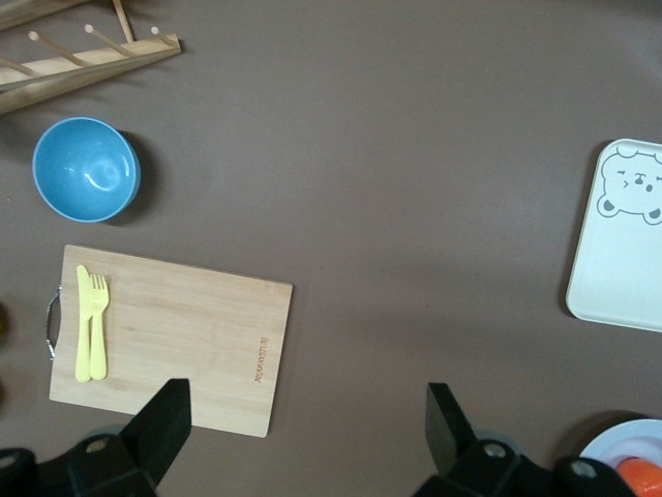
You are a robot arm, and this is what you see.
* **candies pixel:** not in this picture
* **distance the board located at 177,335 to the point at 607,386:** 25.8 inches
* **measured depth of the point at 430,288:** 23.3 inches
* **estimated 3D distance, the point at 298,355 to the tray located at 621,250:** 19.7 inches
